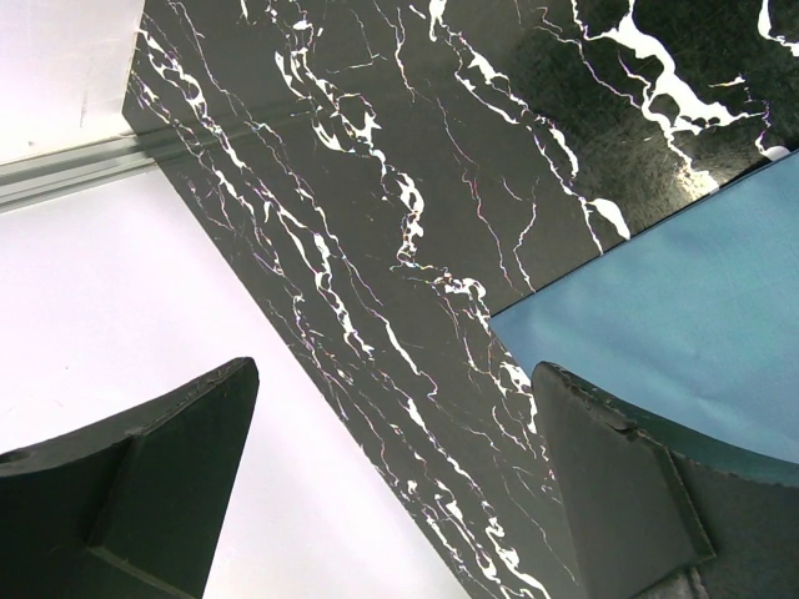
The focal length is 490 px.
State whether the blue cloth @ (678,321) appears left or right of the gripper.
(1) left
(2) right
(2) right
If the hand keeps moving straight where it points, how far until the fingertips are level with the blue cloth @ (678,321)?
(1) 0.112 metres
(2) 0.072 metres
(2) 0.072 metres
